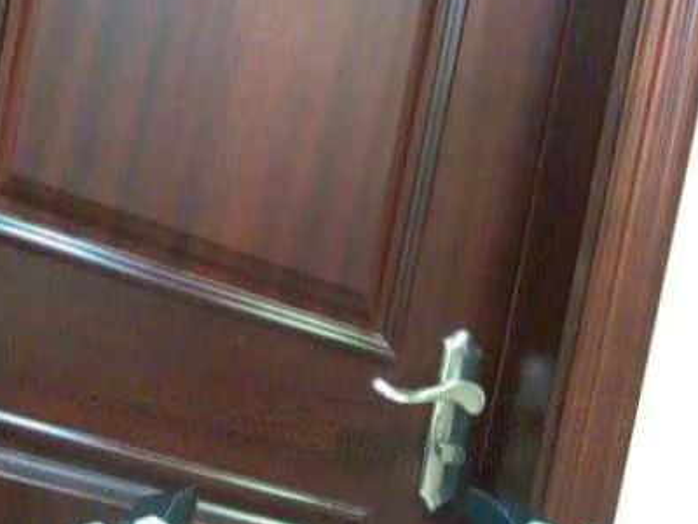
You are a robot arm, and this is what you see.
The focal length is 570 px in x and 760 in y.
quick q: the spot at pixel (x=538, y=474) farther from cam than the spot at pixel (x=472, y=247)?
no
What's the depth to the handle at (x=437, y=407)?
60.0 centimeters
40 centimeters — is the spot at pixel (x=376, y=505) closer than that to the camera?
no
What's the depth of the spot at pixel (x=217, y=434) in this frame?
55.2 centimeters
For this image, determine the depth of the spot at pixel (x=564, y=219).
57.8 centimeters
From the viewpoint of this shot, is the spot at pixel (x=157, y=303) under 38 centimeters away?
no
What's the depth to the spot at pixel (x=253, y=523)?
56.1 centimeters
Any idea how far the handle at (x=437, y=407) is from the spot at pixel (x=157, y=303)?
29.7 centimeters
